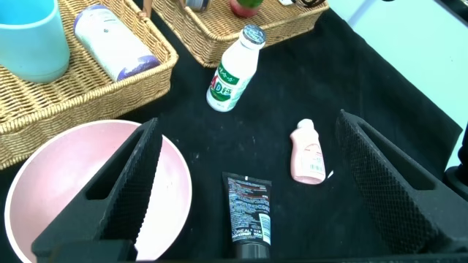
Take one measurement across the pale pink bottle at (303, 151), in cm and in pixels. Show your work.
Physical span ≈ 4.9 cm
Edge pixels: (291, 153), (321, 150)
Apparent span = √((321 - 291)² + (153 - 150)²) = 30 px
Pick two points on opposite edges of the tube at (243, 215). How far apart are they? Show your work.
Physical span ≈ 5.0 cm
Edge pixels: (230, 215), (269, 215)
Apparent span = 269 - 230 = 39 px
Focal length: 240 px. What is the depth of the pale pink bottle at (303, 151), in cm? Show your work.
Distance = focal length · physical span / apparent span = 240 · 4.9 / 30 = 39.2 cm
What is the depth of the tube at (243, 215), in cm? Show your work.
Distance = focal length · physical span / apparent span = 240 · 5.0 / 39 = 30.8 cm
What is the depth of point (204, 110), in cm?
37.7
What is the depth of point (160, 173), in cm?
28.4
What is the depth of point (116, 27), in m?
0.313
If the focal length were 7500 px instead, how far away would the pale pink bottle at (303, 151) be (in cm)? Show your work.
Distance = focal length · physical span / apparent span = 7500 · 4.9 / 30 = 1225.0 cm
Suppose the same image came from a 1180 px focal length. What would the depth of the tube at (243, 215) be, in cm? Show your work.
Distance = focal length · physical span / apparent span = 1180 · 5.0 / 39 = 151.3 cm
